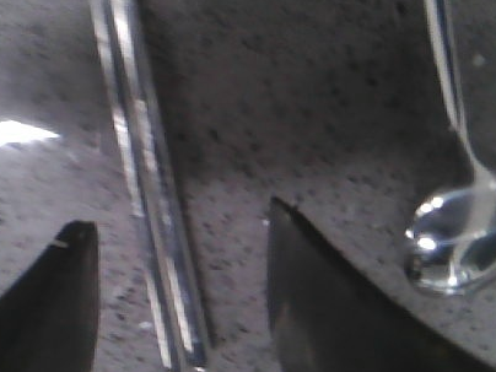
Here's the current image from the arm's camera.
With respect to the gripper tips, the lateral displacement of the spoon is 0.08 m to the right.
Ignoring sideways offset, the spoon is ahead of the fingertips along the gripper's pointing direction by 0.05 m.
